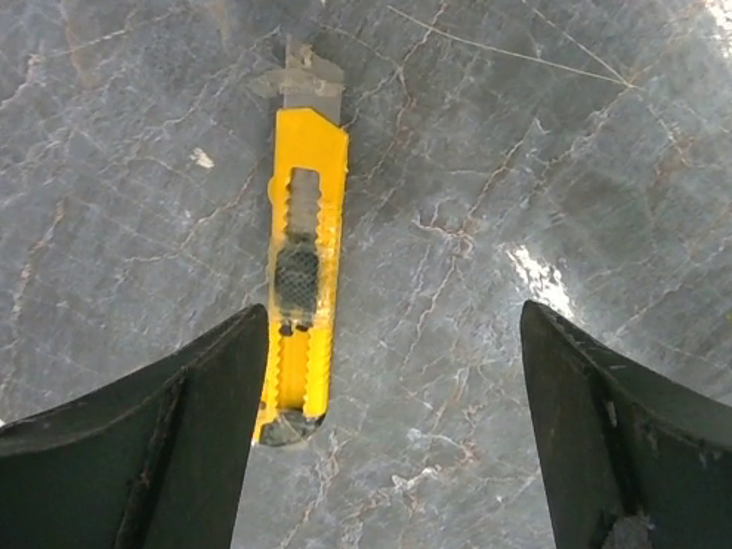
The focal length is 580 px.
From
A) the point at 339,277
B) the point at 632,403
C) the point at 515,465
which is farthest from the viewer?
the point at 515,465

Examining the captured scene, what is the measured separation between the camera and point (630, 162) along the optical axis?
173mm

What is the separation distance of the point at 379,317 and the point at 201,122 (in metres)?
0.089

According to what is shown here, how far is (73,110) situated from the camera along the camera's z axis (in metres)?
0.191

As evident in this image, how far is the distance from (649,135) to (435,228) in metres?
0.072

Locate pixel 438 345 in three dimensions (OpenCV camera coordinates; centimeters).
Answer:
(2.6, 2.5, 21.0)

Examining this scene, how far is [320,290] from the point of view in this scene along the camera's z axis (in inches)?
7.61

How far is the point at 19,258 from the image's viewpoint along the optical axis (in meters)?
0.218

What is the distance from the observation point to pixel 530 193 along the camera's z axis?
0.595ft

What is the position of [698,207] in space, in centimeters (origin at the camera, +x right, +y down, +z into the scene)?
(10.5, -2.1, 17.5)

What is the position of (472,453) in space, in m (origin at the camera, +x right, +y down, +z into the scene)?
(0.042, 0.070, 0.228)

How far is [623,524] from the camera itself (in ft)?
0.271

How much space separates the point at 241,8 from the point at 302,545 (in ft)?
0.718

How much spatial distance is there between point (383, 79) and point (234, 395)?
0.103 metres

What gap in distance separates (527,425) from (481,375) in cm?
2.9

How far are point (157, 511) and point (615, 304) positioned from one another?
0.521 feet

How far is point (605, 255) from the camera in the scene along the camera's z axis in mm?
186

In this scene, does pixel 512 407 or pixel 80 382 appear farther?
pixel 80 382

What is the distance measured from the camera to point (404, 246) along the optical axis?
0.195 metres

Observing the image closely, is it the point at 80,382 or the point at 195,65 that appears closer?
the point at 195,65

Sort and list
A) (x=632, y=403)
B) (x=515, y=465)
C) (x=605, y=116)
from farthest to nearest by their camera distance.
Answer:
(x=515, y=465), (x=605, y=116), (x=632, y=403)

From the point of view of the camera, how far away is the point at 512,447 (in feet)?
0.736
